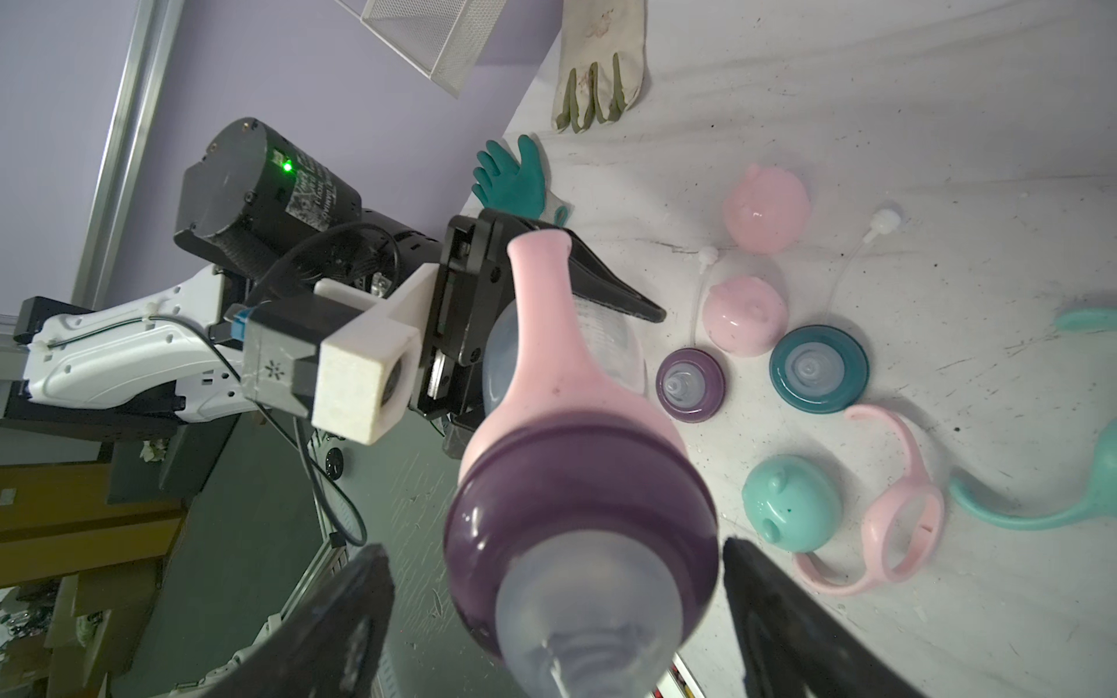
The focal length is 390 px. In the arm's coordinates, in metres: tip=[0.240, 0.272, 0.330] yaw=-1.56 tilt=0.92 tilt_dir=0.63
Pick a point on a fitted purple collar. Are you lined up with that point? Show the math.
Fitted purple collar: at (581, 501)
Going straight down, the gripper lands at: (554, 564)
Error right in the image ≈ 0.018 m
Error up in the image ≈ 0.017 m
Image right, in the arm's axes = (cos(yaw), sin(yaw)) = (cos(-1.56), sin(-1.56)) = (0.011, -1.000)
Image up, in the arm's axes = (-sin(yaw), cos(yaw)) = (1.000, 0.011)
Move = error right × image right + error up × image up = 0.018 × (0.011, -1.000) + 0.017 × (1.000, 0.011) = (0.017, -0.018) m
Target = tip + move = (0.240, 0.272) + (0.017, -0.018) = (0.257, 0.254) m
Length of the move = √(0.017² + (-0.018)²) = 0.025 m
Lined up (within 0.02 m)? 0.025 ≥ 0.02, so no
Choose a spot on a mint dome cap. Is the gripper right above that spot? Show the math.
Mint dome cap: at (792, 501)
Going straight down, the gripper lands at: (554, 564)
Error right in the image ≈ 0.018 m
Error up in the image ≈ -0.010 m (as if seen from straight overhead; perspective puts the point's pixel above the landing spot)
Image right, in the arm's axes = (cos(yaw), sin(yaw)) = (cos(-1.56), sin(-1.56)) = (0.011, -1.000)
Image up, in the arm's axes = (-sin(yaw), cos(yaw)) = (1.000, 0.011)
Move = error right × image right + error up × image up = 0.018 × (0.011, -1.000) + (-0.010) × (1.000, 0.011) = (-0.010, -0.018) m
Target = tip + move = (0.240, 0.272) + (-0.010, -0.018) = (0.230, 0.254) m
Length of the move = √((-0.010)² + (-0.018)²) = 0.021 m
Lined up (within 0.02 m)? 0.021 ≥ 0.02, so no
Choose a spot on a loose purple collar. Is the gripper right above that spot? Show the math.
Loose purple collar: at (690, 383)
Going straight down, the gripper lands at: (554, 564)
Error right in the image ≈ -0.057 m (as if seen from straight overhead; perspective puts the point's pixel right of the landing spot)
Error up in the image ≈ 0.081 m
Image right, in the arm's axes = (cos(yaw), sin(yaw)) = (cos(-1.56), sin(-1.56)) = (0.011, -1.000)
Image up, in the arm's axes = (-sin(yaw), cos(yaw)) = (1.000, 0.011)
Move = error right × image right + error up × image up = -0.057 × (0.011, -1.000) + 0.081 × (1.000, 0.011) = (0.080, 0.058) m
Target = tip + move = (0.240, 0.272) + (0.080, 0.058) = (0.320, 0.330) m
Length of the move = √(0.080² + 0.058²) = 0.099 m
Lined up (within 0.02 m)? 0.099 ≥ 0.02, so no
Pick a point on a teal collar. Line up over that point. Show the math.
Teal collar: at (818, 367)
Going straight down, the gripper lands at: (554, 564)
Error right in the image ≈ 0.045 m
Error up in the image ≈ 0.084 m
Image right, in the arm's axes = (cos(yaw), sin(yaw)) = (cos(-1.56), sin(-1.56)) = (0.011, -1.000)
Image up, in the arm's axes = (-sin(yaw), cos(yaw)) = (1.000, 0.011)
Move = error right × image right + error up × image up = 0.045 × (0.011, -1.000) + 0.084 × (1.000, 0.011) = (0.084, -0.044) m
Target = tip + move = (0.240, 0.272) + (0.084, -0.044) = (0.324, 0.228) m
Length of the move = √(0.084² + (-0.044)²) = 0.095 m
Lined up already (within 0.02 m)? 0.095 ≥ 0.02, so no
